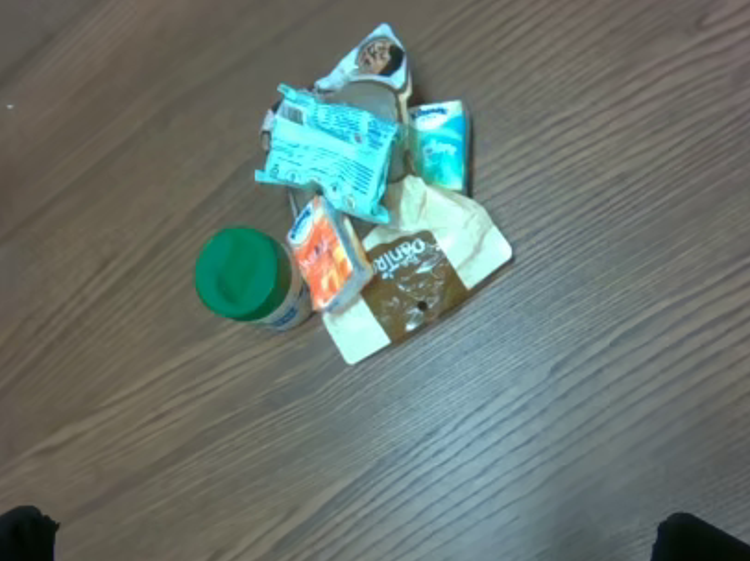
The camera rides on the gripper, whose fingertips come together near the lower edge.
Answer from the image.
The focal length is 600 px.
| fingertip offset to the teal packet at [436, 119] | right: 49 millimeters, up: 23 millimeters and forward: 402 millimeters |
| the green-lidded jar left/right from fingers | left: 82 millimeters |
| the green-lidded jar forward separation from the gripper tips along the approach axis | 314 millimeters |
